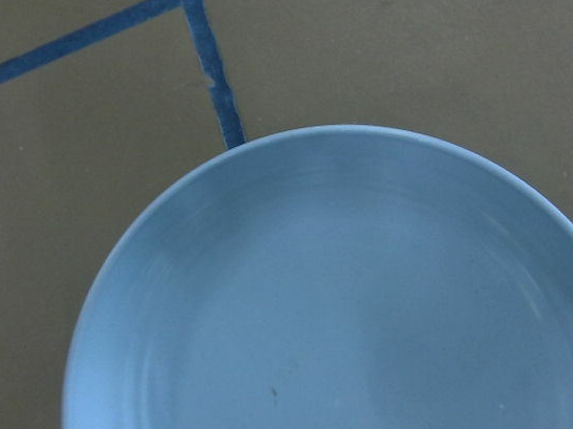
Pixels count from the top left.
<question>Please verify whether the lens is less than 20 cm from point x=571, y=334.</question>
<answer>Yep</answer>
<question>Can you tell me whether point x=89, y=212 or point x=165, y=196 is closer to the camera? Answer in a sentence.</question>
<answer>Of point x=89, y=212 and point x=165, y=196, the camera is closer to point x=165, y=196.</answer>
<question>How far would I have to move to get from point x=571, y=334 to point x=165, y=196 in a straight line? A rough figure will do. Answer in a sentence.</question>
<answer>Measured in 3D, the distance from point x=571, y=334 to point x=165, y=196 is 15 cm.</answer>
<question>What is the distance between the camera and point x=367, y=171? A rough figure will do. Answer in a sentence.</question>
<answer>Point x=367, y=171 appears at a camera distance of 18 cm.</answer>
